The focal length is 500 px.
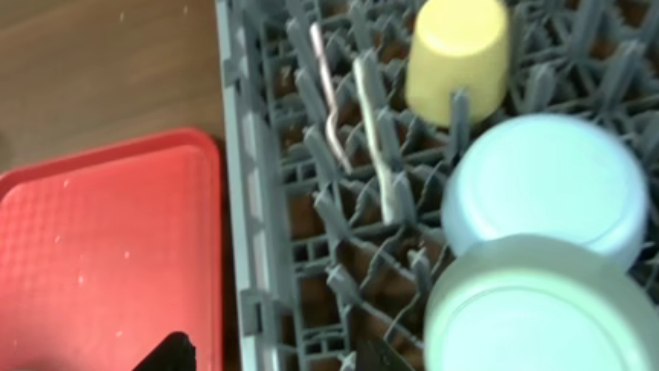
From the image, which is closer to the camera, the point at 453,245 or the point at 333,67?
the point at 453,245

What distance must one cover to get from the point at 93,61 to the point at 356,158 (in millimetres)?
371

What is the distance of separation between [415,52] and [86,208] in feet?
1.176

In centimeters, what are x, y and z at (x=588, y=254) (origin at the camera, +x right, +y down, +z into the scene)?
(12.9, 3.4, 26.5)

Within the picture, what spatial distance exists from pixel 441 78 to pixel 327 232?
0.147 meters

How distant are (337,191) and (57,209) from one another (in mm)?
308

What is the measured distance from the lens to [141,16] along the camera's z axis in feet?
1.938

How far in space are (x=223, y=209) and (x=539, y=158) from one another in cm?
26.6

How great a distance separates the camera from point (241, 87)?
0.409 meters

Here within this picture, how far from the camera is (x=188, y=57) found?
1.781 ft

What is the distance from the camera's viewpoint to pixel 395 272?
15.17 inches

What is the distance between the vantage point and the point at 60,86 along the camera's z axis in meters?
0.579

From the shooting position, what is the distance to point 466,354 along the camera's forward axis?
0.831 feet

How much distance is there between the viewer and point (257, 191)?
37.5cm

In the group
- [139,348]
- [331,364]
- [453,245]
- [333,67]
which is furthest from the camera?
[333,67]

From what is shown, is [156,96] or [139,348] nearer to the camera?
[139,348]

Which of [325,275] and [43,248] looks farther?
[43,248]

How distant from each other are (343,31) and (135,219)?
0.270m

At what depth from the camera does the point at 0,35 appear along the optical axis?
65.1 centimetres

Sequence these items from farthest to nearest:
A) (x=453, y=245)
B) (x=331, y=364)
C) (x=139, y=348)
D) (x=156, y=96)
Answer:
1. (x=156, y=96)
2. (x=139, y=348)
3. (x=331, y=364)
4. (x=453, y=245)

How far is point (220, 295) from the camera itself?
40.8cm

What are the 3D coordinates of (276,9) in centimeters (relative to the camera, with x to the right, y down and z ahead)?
(-5.6, -18.4, 51.1)

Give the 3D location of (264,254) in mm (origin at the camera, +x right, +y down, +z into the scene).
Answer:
(-47, 49, 353)
